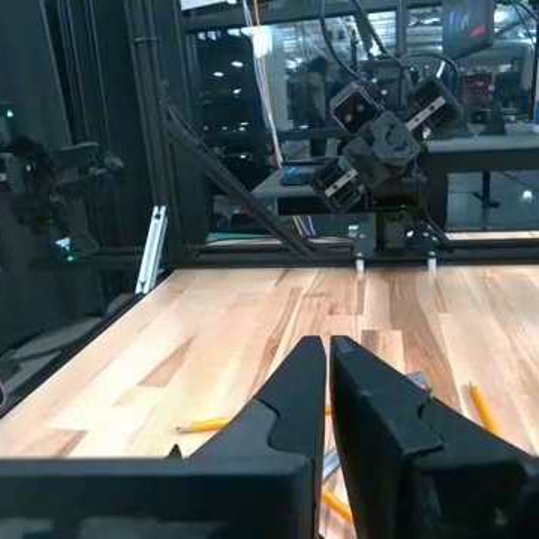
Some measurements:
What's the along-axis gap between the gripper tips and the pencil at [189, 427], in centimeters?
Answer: Approx. 23.2 centimeters.
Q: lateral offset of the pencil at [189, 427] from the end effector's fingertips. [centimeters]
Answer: That's 9.1 centimeters to the left.
